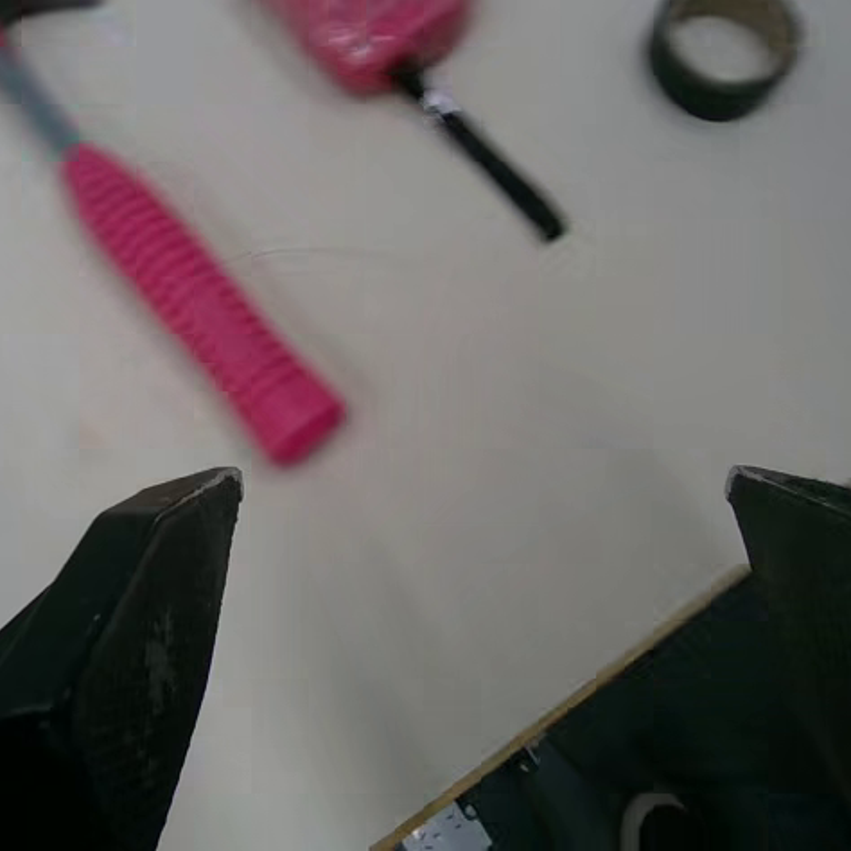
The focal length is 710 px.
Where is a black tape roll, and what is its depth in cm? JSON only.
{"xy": [713, 97], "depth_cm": 20.0}
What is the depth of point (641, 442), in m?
0.183
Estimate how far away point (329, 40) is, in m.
0.194
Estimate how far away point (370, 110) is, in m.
0.206
